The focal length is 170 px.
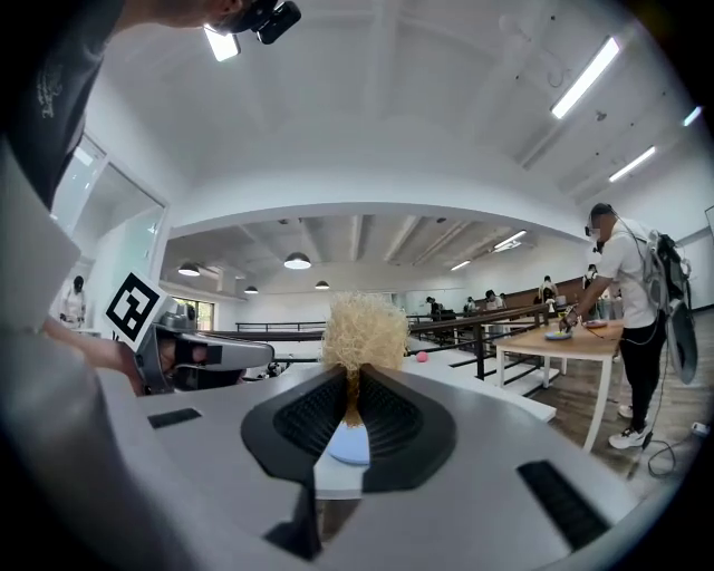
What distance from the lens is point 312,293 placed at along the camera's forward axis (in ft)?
18.755

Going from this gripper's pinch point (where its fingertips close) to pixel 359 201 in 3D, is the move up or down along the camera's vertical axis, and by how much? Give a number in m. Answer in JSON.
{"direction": "up", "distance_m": 0.867}

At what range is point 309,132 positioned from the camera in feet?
5.716

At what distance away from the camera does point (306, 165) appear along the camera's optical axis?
165.8 cm

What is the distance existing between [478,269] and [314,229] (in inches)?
227.68

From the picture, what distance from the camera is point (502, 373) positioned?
1.133 metres

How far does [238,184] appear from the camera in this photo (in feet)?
5.182

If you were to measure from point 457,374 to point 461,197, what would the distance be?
1.911 meters

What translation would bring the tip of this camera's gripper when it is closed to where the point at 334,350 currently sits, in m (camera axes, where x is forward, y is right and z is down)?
(0.000, -0.008, -0.008)

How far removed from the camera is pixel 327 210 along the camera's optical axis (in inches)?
64.76

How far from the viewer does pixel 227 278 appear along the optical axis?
4.388 metres

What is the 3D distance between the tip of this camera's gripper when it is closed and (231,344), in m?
0.130

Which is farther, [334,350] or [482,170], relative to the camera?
[482,170]

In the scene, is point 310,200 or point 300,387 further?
point 310,200

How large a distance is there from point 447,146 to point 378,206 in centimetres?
165.3

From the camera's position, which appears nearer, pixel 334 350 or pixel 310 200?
pixel 334 350

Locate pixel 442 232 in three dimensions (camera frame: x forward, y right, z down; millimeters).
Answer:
(4966, 2782, -1637)

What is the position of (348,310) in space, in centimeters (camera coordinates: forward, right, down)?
(11.3, -0.5, 1.9)

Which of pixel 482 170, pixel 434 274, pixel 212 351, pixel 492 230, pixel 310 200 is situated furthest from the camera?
pixel 434 274

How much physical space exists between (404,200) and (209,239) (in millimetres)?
5448

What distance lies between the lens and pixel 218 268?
13.367ft

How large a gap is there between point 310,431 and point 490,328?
420.5 centimetres

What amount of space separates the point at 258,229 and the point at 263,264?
2.001m

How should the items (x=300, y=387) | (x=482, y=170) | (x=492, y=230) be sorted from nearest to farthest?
(x=300, y=387), (x=482, y=170), (x=492, y=230)

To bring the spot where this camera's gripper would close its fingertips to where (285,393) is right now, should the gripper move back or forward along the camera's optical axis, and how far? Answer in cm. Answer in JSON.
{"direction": "back", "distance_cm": 4.0}

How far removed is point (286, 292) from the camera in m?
5.674

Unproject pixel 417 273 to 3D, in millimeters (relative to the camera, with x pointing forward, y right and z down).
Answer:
(6112, 2323, -354)
